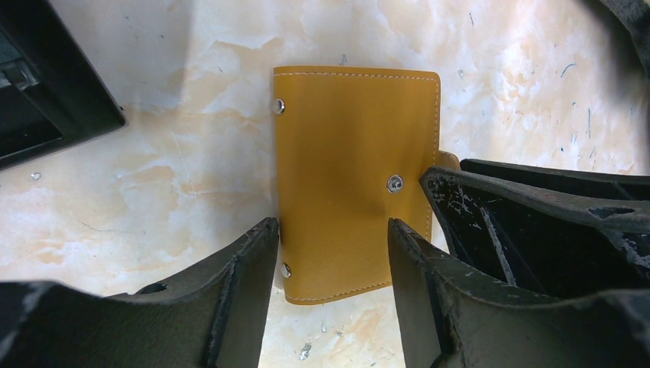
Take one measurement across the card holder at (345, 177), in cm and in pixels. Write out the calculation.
Actual size ≈ 10.9 cm
Edges: (363, 67), (368, 291)
Size in pixels = √((368 - 363)² + (291 - 67)²) = 224 px
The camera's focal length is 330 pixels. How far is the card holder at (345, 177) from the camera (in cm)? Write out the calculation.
Distance from the camera = focal length × actual size / size in pixels = 330 × 10.9 / 224 = 16.1 cm
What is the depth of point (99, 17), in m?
0.113
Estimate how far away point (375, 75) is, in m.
0.150
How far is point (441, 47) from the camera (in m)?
0.182
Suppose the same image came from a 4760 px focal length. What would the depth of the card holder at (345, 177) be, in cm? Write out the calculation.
Distance from the camera = focal length × actual size / size in pixels = 4760 × 10.9 / 224 = 231.6 cm
